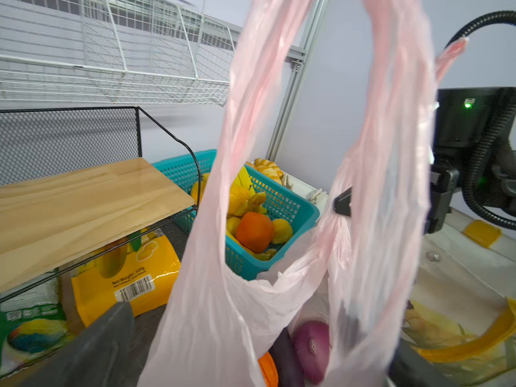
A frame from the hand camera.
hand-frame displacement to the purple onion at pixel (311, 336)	Right 0.121 m, down 0.241 m, forward 0.136 m.
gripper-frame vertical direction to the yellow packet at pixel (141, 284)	Down.
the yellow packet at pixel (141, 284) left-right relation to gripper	Left.
